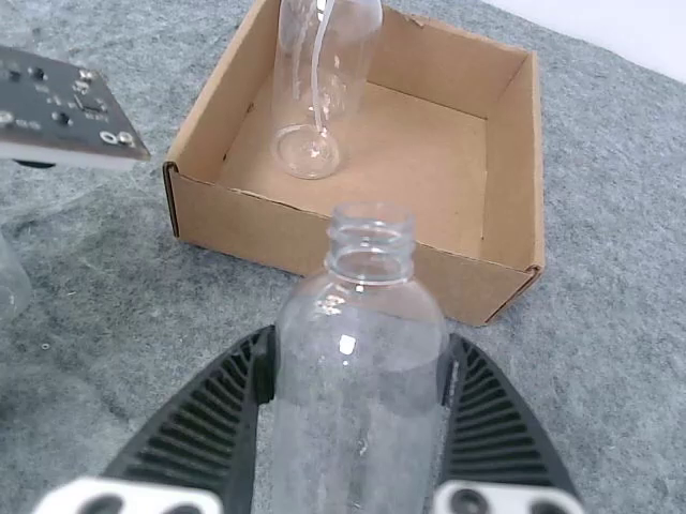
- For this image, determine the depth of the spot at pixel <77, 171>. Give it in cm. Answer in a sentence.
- In camera coordinates, the spot at pixel <77, 171> has a depth of 23.8 cm.
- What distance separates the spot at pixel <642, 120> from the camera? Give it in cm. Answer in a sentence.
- The distance between the lens and the spot at pixel <642, 120> is 36.2 cm.
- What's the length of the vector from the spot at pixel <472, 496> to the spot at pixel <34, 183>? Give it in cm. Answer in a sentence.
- The spot at pixel <34, 183> lies at a distance from the spot at pixel <472, 496> of about 24.0 cm.
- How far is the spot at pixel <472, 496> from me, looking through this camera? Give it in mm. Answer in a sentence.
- The spot at pixel <472, 496> has a depth from the camera of 74 mm.
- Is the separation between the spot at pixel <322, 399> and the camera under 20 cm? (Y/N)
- Y
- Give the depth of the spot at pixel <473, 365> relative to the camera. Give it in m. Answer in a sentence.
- The spot at pixel <473, 365> lies at roughly 0.118 m from the camera.
